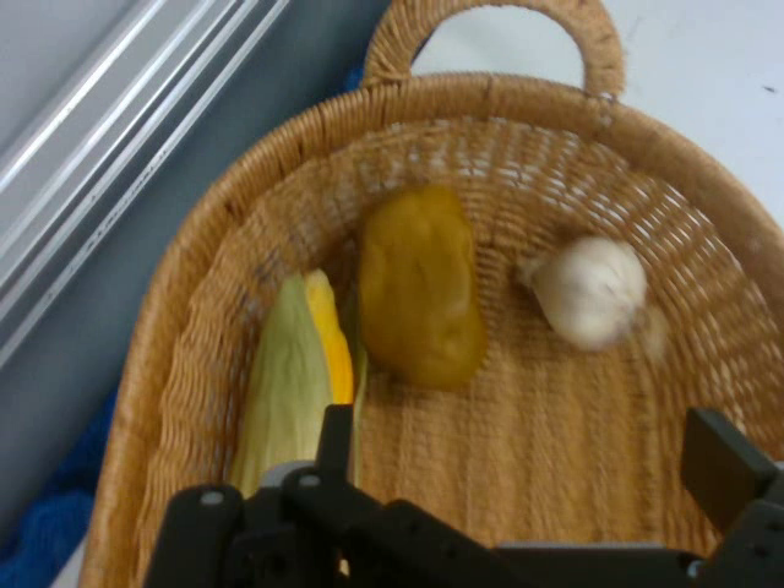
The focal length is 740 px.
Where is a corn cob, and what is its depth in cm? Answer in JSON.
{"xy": [295, 381], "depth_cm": 28.7}
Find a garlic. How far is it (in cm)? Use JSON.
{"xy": [591, 293], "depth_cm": 31.5}
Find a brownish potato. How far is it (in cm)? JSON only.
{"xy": [419, 288], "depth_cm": 30.4}
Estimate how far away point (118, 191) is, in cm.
49.1
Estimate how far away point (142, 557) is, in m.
0.283
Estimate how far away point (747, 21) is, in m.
0.439
